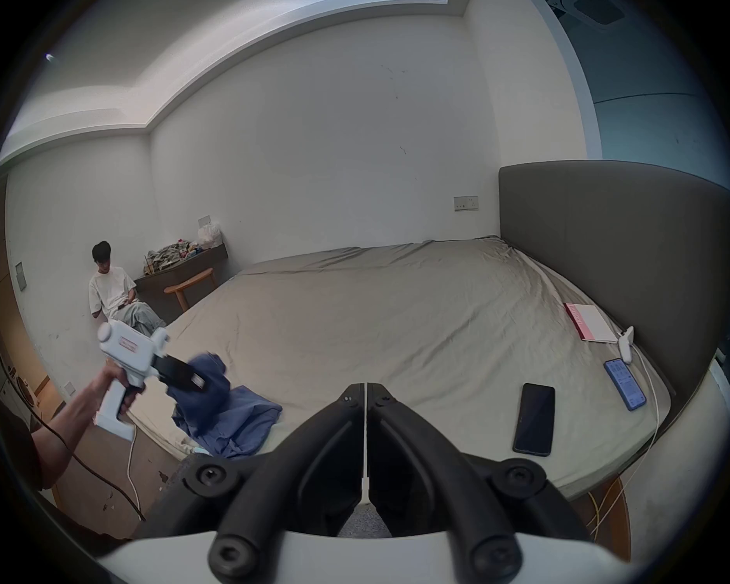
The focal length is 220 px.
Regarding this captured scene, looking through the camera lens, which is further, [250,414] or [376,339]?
[376,339]

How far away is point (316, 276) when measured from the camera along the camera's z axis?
1.164 meters

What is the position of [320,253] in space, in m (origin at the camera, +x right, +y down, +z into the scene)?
(-0.326, -0.287, 1.598)

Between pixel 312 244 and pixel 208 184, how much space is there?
45.96 inches

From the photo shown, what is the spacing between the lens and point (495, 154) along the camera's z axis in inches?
45.54

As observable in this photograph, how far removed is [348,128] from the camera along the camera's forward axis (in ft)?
4.029

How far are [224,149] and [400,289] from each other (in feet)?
6.008

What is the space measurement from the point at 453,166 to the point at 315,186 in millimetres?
960

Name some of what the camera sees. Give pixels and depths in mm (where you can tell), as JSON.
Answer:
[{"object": "grey headboard", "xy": [614, 243]}, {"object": "blue phone", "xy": [624, 383]}, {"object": "black phone", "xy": [534, 418], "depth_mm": 292}, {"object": "pink-edged book", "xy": [589, 321]}, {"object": "shirt", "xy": [229, 416], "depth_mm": 350}]

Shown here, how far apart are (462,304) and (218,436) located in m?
0.774

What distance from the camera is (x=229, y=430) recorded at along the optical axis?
0.323 metres

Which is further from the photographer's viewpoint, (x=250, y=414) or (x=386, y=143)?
(x=386, y=143)

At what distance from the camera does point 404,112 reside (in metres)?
1.130

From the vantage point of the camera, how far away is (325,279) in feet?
3.668

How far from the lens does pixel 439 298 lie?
0.760 m

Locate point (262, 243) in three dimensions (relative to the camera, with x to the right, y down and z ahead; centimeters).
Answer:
(-85.2, -40.4, 168.7)

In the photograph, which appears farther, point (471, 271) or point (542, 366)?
point (471, 271)

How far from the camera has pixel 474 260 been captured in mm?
1040
